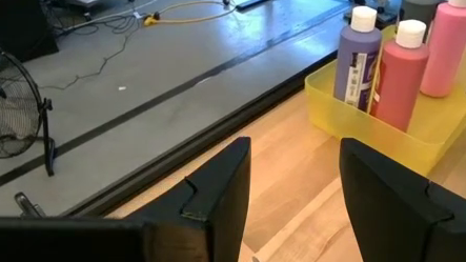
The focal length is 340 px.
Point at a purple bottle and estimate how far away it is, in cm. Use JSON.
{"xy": [361, 36], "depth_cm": 39.5}
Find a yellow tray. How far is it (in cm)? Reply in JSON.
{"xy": [443, 116], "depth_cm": 48.8}
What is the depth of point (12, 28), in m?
2.179
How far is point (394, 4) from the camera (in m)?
2.956
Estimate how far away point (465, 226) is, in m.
0.056
